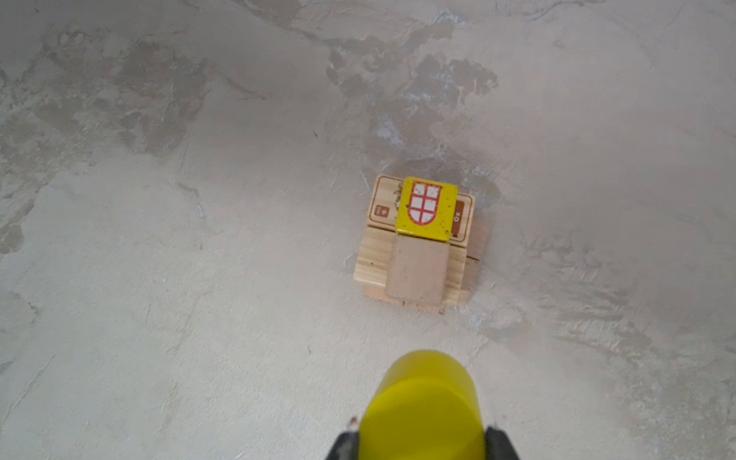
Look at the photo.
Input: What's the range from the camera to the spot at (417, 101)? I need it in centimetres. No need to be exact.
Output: 30 centimetres
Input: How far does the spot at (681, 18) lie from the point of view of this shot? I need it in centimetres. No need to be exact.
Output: 28 centimetres
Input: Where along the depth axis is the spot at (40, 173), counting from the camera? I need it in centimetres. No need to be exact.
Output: 32 centimetres
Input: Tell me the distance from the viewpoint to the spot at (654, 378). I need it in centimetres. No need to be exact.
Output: 23 centimetres
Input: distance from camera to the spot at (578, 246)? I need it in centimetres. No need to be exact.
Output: 25 centimetres
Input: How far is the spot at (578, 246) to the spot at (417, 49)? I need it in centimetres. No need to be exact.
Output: 18 centimetres
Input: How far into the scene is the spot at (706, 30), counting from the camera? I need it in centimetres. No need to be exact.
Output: 28 centimetres
